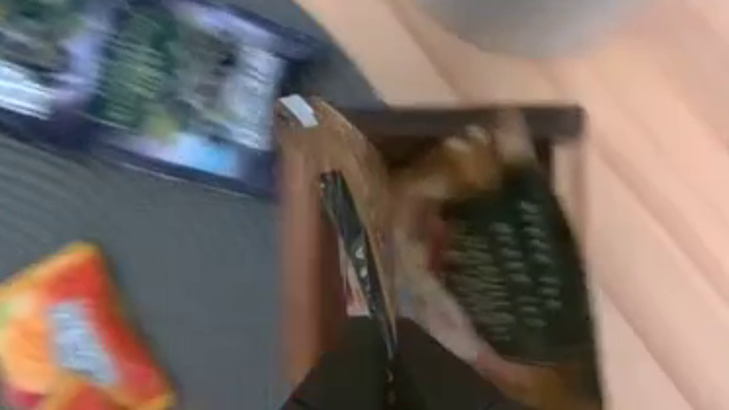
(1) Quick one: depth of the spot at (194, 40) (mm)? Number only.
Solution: 211
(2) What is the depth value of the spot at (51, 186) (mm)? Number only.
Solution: 216
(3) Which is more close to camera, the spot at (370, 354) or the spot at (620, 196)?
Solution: spot at (370, 354)
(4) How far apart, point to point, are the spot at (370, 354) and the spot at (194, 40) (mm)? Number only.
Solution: 156
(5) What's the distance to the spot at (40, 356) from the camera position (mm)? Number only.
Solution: 204
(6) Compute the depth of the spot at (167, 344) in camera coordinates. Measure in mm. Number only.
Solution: 211
